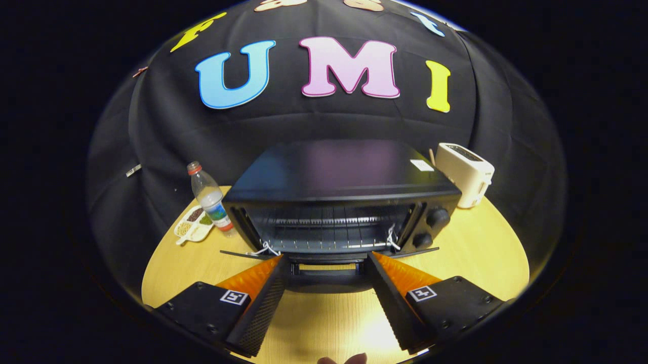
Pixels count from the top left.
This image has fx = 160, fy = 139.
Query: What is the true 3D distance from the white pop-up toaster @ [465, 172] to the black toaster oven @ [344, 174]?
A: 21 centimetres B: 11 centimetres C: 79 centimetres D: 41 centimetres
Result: D
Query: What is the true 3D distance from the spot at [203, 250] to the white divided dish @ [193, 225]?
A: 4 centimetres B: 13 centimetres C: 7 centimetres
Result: B
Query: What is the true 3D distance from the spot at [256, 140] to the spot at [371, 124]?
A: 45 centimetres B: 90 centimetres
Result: A
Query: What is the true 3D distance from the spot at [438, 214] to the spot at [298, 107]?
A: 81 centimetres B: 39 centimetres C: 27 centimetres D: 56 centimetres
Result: D
